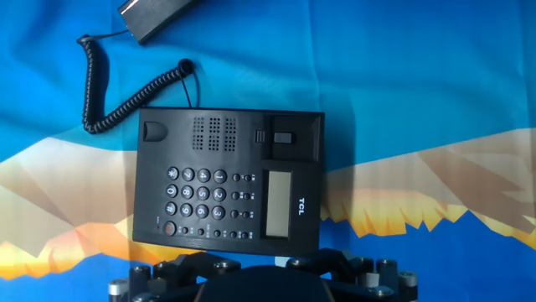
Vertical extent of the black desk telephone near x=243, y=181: 4.8 centimetres
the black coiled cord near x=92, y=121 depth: 40.9 centimetres
